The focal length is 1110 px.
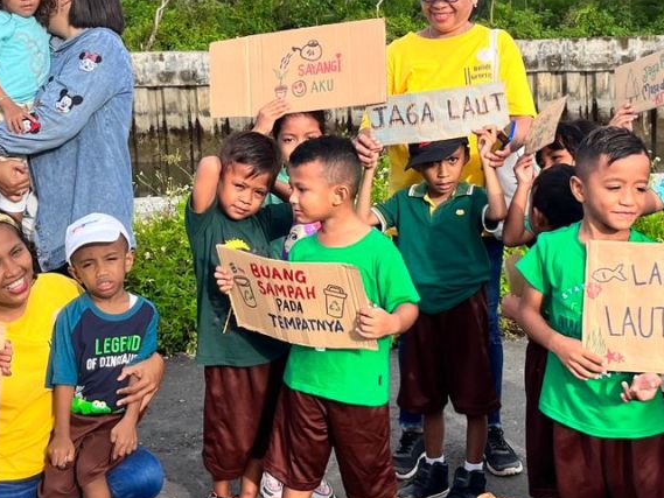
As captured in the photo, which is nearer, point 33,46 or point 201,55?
point 33,46

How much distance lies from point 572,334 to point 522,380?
2.81 metres

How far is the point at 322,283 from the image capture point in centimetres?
408

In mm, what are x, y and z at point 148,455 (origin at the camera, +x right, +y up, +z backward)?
(-752, -843, -4610)

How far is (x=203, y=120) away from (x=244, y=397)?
15961 millimetres

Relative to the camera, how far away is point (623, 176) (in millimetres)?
3731

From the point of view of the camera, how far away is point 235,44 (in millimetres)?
5056

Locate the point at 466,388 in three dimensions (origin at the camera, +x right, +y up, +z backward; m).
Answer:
(0.59, -0.61, -4.93)

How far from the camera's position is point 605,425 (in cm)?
381

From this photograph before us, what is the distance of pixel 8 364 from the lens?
400cm

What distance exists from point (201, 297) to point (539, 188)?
1.49 m

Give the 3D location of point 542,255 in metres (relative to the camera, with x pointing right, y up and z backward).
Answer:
(0.74, -0.02, -3.91)

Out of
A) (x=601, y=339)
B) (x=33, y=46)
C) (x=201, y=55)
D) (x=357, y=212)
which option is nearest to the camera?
(x=601, y=339)

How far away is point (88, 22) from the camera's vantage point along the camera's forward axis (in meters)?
5.17

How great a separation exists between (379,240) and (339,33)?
3.71 feet

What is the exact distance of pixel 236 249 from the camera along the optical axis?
443 cm

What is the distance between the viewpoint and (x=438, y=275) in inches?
191

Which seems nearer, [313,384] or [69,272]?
[313,384]

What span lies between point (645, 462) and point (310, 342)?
1255 millimetres

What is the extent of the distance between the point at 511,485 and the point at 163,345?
2.62 meters

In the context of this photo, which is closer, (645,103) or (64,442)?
(64,442)

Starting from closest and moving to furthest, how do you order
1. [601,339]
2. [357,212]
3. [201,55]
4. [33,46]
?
[601,339] < [357,212] < [33,46] < [201,55]

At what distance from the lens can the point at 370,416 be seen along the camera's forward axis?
4296mm
